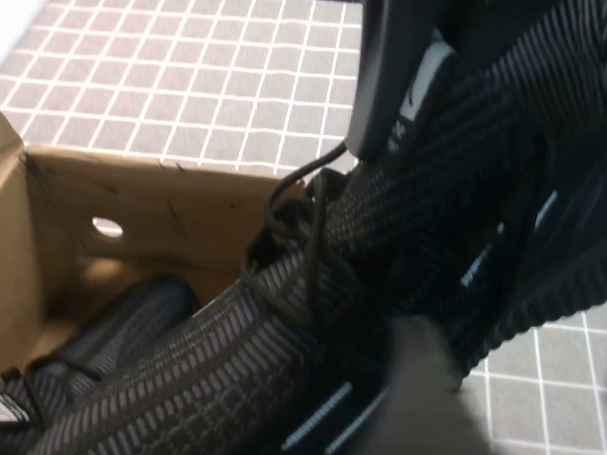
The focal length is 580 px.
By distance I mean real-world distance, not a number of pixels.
The Euclidean distance from the spot at (326, 51) to the spot at (78, 108) measures 0.282 m.
The spot at (118, 210) sits 0.450 m from the camera.
From where the picture was taken, the spot at (188, 244) is about 0.472 m away.
From the lens, the spot at (56, 24) is about 0.726 m away.
